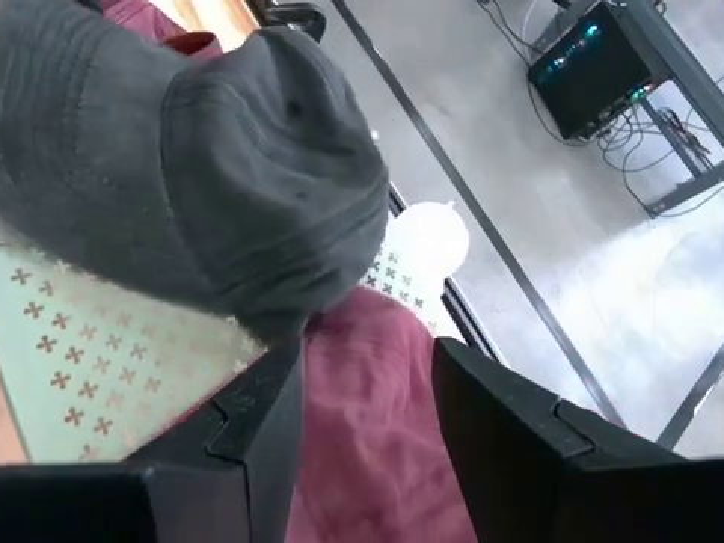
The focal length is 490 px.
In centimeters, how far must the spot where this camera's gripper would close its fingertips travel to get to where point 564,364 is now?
192.5

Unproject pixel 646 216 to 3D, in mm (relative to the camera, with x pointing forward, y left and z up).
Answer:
(2648, -1480, 288)

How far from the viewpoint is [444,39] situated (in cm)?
244.2

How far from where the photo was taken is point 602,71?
7.807ft

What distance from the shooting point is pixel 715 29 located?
7.828 feet

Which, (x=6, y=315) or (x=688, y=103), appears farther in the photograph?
(x=688, y=103)

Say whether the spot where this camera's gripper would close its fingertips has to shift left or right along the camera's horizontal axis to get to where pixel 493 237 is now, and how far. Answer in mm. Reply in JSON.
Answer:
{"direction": "right", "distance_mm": 512}

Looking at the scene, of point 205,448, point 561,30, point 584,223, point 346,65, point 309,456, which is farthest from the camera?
point 561,30

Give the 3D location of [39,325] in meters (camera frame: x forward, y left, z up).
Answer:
(0.192, 0.133, -0.022)

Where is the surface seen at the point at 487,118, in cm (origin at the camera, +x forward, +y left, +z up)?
(232.6, -58.3, 71.5)

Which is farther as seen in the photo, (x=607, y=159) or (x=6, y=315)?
(x=607, y=159)

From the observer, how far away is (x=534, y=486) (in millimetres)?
66

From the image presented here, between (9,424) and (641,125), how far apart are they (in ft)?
9.66

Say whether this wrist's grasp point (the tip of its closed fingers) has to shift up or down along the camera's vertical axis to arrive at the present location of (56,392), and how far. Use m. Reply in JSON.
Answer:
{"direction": "down", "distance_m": 0.030}

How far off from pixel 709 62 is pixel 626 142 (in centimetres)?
47.6

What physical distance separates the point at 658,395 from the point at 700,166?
1207 mm

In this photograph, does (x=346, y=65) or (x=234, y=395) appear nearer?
(x=234, y=395)

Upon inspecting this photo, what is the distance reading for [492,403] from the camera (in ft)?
0.25

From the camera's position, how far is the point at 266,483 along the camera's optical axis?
68 mm

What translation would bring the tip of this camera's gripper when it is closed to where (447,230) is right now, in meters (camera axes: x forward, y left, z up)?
(0.257, -0.059, 0.049)

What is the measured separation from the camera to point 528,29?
2.89 meters

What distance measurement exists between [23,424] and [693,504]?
0.21 meters

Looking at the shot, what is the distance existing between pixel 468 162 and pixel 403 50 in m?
0.61

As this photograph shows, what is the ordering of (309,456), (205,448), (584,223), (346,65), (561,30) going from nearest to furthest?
(205,448), (309,456), (346,65), (584,223), (561,30)

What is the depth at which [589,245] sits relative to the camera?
2287mm

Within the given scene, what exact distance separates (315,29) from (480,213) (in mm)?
1500

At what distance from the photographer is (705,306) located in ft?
8.35
